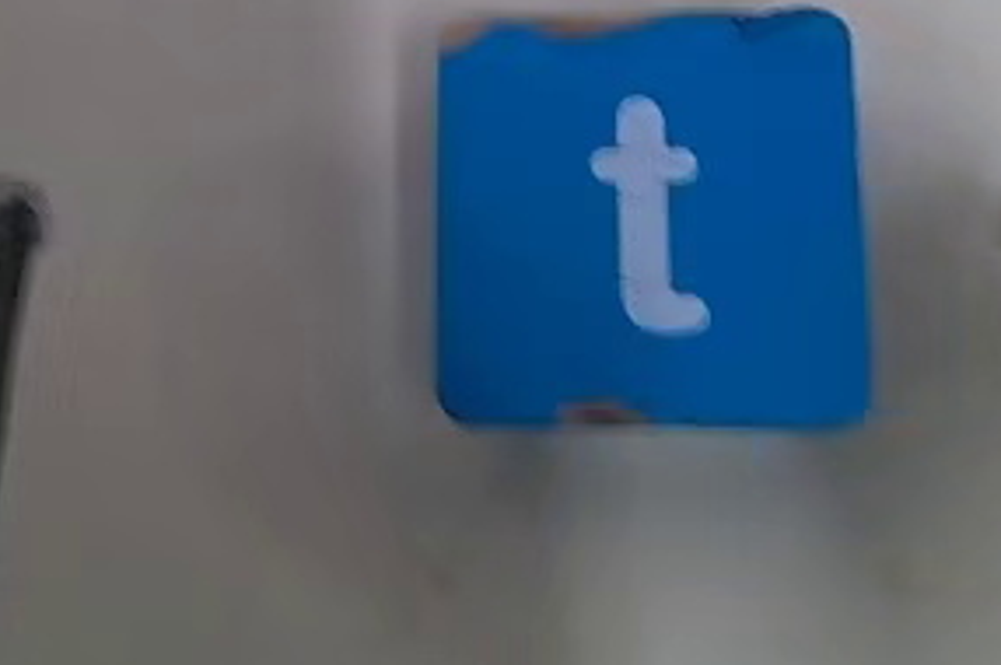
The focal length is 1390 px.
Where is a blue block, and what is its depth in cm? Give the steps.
Location: (652, 215)
Edges: (439, 218), (859, 218)
Size in the image = 859 - 439 = 420 px
True size ≈ 3.0 cm
Distance = focal length · true size / size in the image = 1390 · 3.0 / 420 = 9.9 cm
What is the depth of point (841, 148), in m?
0.098
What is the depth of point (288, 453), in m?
0.103
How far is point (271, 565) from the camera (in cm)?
10.1
